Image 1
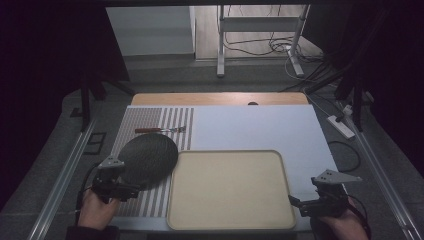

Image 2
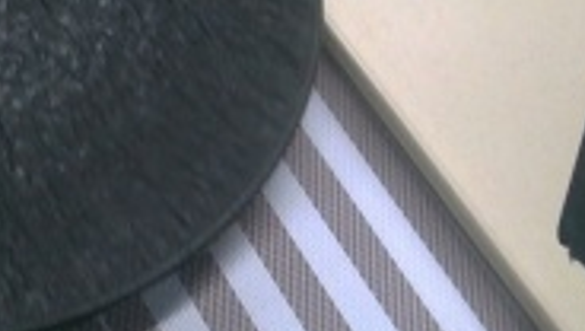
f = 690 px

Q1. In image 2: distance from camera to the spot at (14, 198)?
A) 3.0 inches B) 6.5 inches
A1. B) 6.5 inches

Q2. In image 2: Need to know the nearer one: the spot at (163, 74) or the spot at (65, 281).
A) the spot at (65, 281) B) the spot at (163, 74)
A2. A) the spot at (65, 281)

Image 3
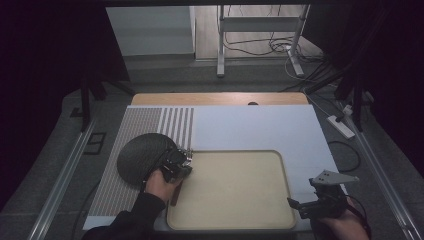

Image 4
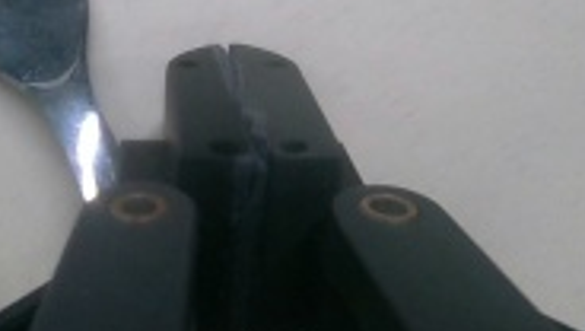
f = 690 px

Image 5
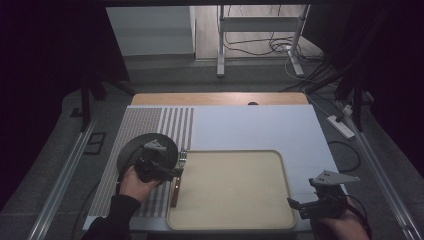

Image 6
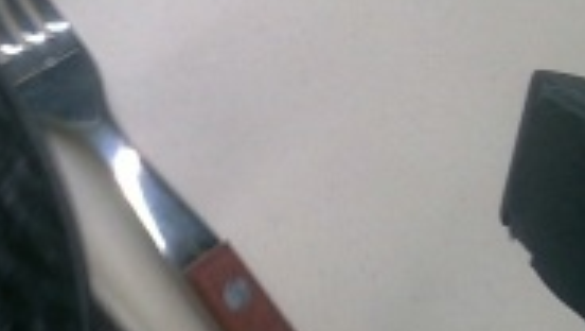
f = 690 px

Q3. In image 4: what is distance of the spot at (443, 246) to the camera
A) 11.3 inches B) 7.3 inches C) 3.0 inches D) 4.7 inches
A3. C) 3.0 inches

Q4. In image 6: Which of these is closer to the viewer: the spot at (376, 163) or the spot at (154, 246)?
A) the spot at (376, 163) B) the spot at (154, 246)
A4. B) the spot at (154, 246)

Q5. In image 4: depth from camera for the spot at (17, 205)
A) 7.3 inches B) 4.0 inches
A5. B) 4.0 inches

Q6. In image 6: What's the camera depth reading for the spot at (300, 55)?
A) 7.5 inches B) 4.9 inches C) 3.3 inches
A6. A) 7.5 inches

